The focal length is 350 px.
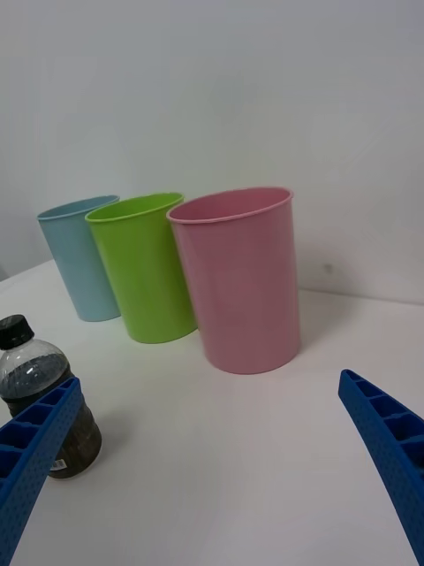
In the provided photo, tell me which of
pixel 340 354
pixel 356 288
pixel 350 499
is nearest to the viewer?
pixel 350 499

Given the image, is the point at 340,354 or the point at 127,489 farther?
the point at 340,354

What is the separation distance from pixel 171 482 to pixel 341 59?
0.566 meters

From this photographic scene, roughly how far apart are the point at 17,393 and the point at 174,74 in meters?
0.598

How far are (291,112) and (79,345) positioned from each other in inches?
21.04

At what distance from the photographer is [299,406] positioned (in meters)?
0.405

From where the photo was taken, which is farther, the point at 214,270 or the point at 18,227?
the point at 18,227

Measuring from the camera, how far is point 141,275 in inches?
20.97

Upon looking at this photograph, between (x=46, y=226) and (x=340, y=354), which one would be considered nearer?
(x=340, y=354)

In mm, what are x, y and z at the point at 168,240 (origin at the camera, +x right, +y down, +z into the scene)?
(-60, -69, 526)

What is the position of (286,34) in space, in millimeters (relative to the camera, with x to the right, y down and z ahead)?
(113, -363, 495)

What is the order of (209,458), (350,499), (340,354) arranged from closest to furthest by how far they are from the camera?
(350,499), (209,458), (340,354)

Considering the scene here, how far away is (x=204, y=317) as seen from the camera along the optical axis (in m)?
0.461

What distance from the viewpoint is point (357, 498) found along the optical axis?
0.982 ft

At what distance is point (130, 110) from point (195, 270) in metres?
0.501

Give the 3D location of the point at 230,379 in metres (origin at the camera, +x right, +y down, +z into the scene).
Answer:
(0.029, 0.127, 0.470)

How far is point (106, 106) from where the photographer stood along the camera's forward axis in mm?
777

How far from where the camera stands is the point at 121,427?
16.83 inches

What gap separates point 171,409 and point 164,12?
65.8cm

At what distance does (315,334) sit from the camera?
0.526m

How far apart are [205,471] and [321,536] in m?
0.121

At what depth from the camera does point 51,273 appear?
104.3 cm

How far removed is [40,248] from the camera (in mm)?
1274
